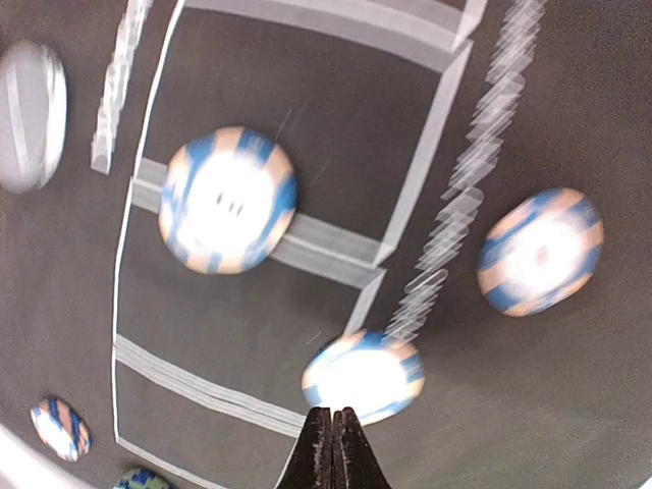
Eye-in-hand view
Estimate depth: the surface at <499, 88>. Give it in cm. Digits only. 9
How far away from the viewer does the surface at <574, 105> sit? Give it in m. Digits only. 0.09
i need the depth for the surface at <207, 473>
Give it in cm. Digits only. 15
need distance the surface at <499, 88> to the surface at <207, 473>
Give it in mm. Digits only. 211
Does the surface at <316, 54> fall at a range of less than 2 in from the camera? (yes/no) No.
